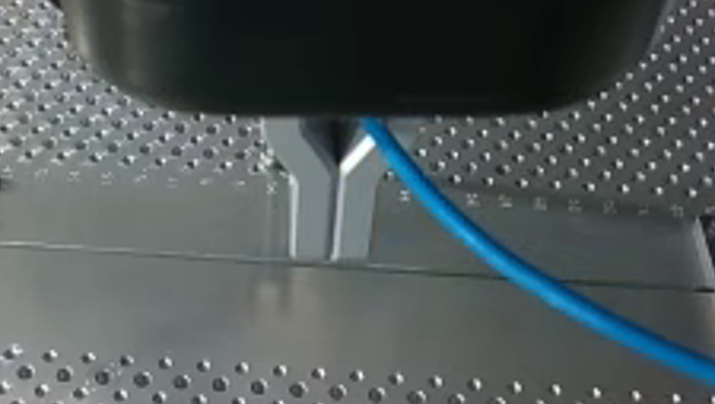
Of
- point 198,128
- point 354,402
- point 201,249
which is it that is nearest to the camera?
point 354,402

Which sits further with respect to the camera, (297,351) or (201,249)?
(201,249)

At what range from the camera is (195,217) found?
1.821 feet

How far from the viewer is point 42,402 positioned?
1.546 feet

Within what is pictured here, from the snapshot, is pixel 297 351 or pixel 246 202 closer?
pixel 297 351

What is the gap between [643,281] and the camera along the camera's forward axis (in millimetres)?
557

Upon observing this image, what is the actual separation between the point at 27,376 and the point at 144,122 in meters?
0.186

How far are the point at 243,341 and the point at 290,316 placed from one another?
3.0 cm

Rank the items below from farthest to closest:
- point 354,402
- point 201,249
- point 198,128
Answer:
point 198,128 > point 201,249 > point 354,402

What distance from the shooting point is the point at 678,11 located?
71.7cm

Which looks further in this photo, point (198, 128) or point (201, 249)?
point (198, 128)

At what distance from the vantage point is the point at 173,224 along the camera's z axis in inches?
21.65

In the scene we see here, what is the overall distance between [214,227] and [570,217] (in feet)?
0.684

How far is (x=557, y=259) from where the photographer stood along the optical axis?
0.561 m

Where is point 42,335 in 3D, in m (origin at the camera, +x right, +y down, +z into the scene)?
(-0.165, 0.070, 0.495)

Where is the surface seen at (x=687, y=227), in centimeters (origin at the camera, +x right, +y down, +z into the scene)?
(19.1, 1.5, 58.6)

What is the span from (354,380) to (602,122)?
0.822ft

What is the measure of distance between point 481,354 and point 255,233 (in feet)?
0.466

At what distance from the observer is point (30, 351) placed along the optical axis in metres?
0.488

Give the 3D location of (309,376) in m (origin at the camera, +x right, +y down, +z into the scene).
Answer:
(-0.025, 0.090, 0.496)

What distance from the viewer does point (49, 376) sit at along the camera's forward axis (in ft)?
1.575

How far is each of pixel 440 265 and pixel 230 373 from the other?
136 mm

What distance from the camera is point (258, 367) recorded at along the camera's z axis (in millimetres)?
497
